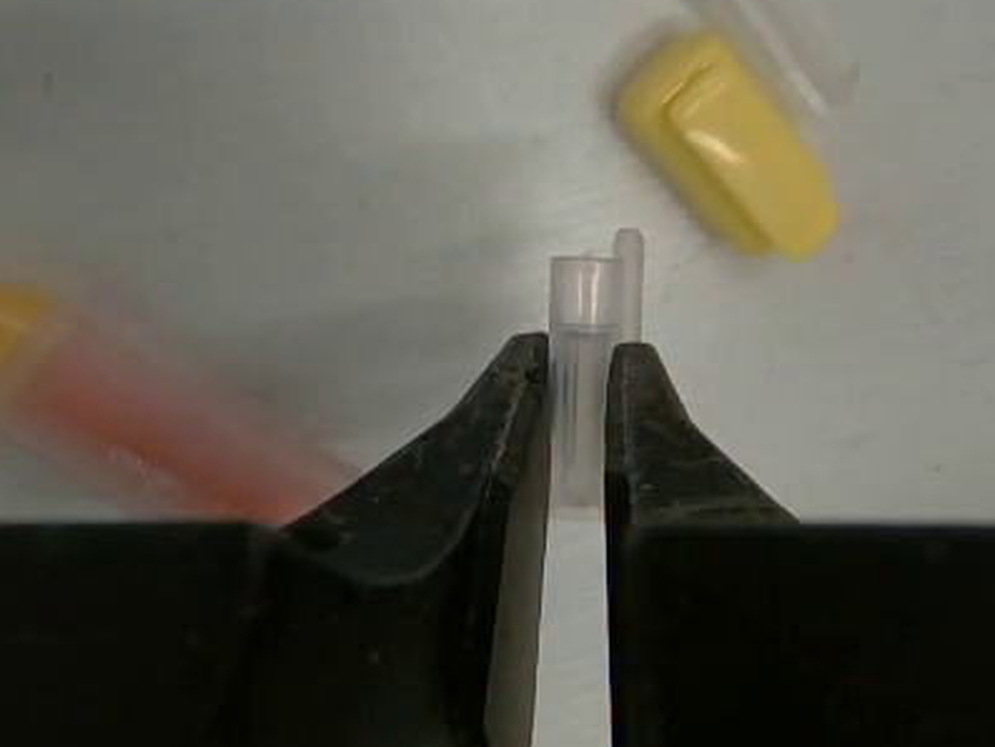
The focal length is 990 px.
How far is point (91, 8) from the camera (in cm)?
15.2
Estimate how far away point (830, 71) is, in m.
0.20
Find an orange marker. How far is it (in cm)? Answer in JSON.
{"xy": [28, 369], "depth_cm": 15.2}
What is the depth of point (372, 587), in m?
0.05
